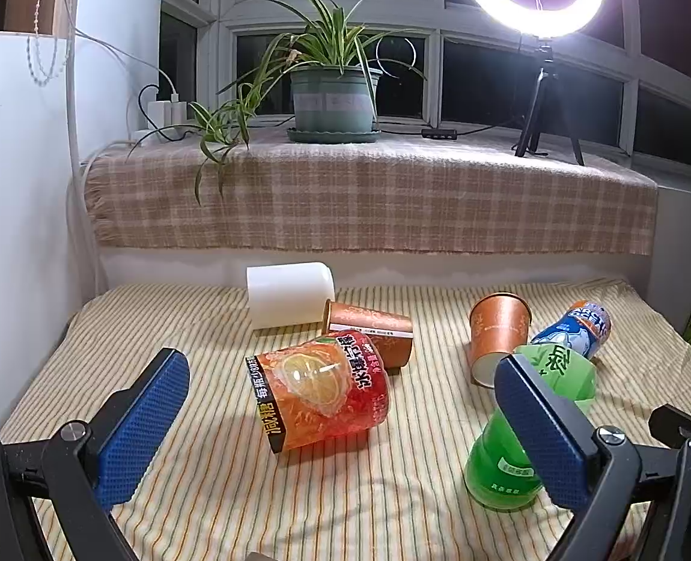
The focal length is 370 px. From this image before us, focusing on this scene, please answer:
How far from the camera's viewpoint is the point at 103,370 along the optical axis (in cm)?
32.7

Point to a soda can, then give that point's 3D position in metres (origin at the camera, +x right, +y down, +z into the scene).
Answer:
(580, 329), at (0.233, 0.053, 0.312)

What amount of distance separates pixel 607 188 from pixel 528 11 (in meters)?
0.304

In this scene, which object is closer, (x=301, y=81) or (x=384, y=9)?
(x=301, y=81)

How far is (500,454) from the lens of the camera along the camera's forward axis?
0.196 metres

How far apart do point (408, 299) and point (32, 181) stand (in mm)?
526

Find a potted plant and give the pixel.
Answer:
[333,95]

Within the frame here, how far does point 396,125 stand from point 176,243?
0.848 metres

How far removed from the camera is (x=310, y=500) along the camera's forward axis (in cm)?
22.8

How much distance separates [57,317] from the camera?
40.3cm

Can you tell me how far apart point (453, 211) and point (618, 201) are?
292 mm

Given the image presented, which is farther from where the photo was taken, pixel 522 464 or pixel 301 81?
pixel 301 81

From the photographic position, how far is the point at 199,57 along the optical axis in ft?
2.997

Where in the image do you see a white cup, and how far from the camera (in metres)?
(289,292), 0.395 metres

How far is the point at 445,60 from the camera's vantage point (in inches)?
39.93

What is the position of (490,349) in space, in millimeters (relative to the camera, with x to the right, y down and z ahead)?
(132, 64, 317)

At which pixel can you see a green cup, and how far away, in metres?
(500, 462), 0.196 metres

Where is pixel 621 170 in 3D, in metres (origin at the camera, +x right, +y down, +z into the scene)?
(0.480, -0.178, 0.489)

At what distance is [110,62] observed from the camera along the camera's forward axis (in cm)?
43.7

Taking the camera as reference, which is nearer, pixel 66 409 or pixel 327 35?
pixel 66 409

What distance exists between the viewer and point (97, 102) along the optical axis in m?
0.433

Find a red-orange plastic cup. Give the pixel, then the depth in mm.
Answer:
(322,388), 245 mm

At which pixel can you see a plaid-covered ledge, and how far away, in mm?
(374,200), 454 mm
